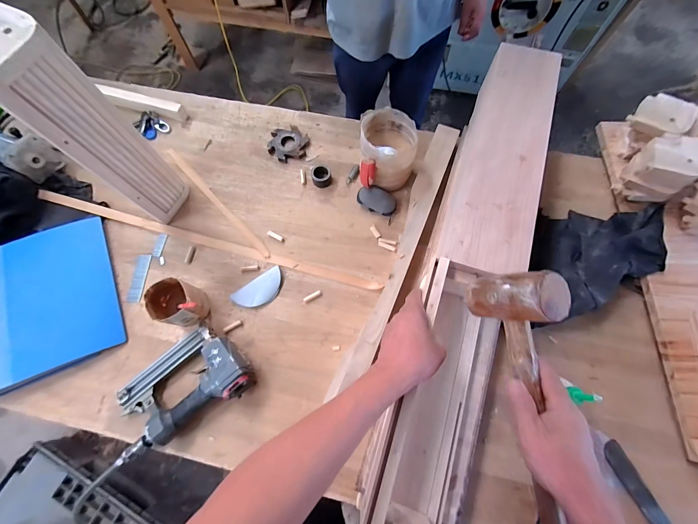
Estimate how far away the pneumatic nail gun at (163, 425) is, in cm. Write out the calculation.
Endpoints: (123, 411), (230, 339)
Physical size ≈ 24.2 cm
Size in pixels = √((230 - 123)² + (411 - 339)²) = 129 px
Focal length ≈ 300 px
Distance = focal length × physical size / size in pixels = 300 × 24.2 / 129 = 56.3 cm
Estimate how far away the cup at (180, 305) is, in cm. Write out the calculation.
Endpoints: (144, 302), (210, 302)
Physical size ≈ 13.2 cm
Size in pixels = 210 - 144 = 66 px
Distance = focal length × physical size / size in pixels = 300 × 13.2 / 66 = 60.0 cm
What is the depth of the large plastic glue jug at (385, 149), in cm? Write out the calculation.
Endpoints: (388, 106), (388, 191)
Physical size ≈ 19.1 cm
Size in pixels = 191 - 106 = 85 px
Distance = focal length × physical size / size in pixels = 300 × 19.1 / 85 = 67.4 cm
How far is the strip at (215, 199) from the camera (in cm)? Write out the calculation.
Endpoints: (167, 149), (270, 257)
Physical size ≈ 36.1 cm
Size in pixels = √((270 - 167)² + (257 - 149)²) = 149 px
Distance = focal length × physical size / size in pixels = 300 × 36.1 / 149 = 72.7 cm
